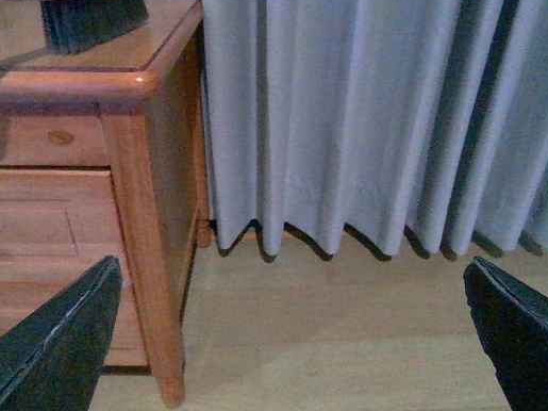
How far must you still advance to be level with the brush, in centimetres? -> about 35.0 cm
From the wrist camera, does the brush show up left or right of the gripper? -> left
